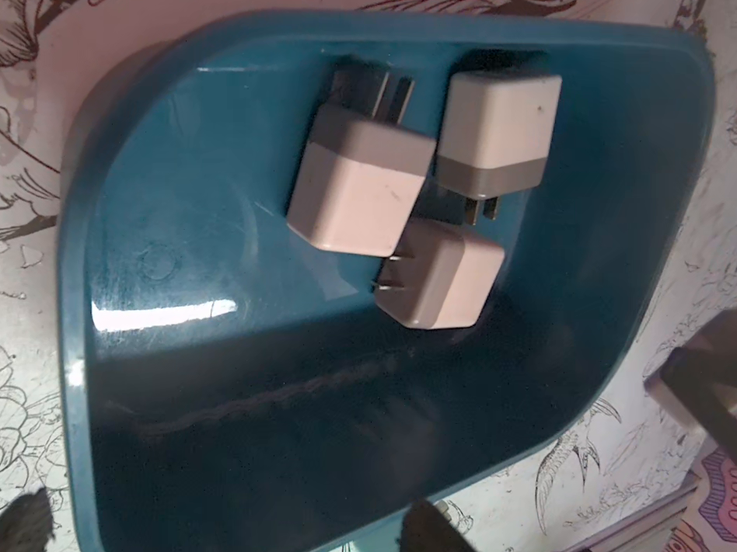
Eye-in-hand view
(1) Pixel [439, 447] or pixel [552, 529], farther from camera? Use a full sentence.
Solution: Between pixel [439, 447] and pixel [552, 529], the greater distance from the camera belongs to pixel [552, 529].
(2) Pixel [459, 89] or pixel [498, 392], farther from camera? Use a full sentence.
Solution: Between pixel [459, 89] and pixel [498, 392], the greater distance from the camera belongs to pixel [498, 392].
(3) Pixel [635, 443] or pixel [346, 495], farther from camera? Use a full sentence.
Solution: Between pixel [635, 443] and pixel [346, 495], the greater distance from the camera belongs to pixel [635, 443].
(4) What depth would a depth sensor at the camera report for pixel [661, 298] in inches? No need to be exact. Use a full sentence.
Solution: Pixel [661, 298] has a depth from the camera of 18 inches.
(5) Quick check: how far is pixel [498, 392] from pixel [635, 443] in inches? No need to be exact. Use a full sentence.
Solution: As the crow flies, pixel [498, 392] to pixel [635, 443] is 14 inches.
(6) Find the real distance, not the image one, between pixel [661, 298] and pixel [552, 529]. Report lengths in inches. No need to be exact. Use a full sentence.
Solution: The segment joining pixel [661, 298] and pixel [552, 529] has a length of 8 inches.
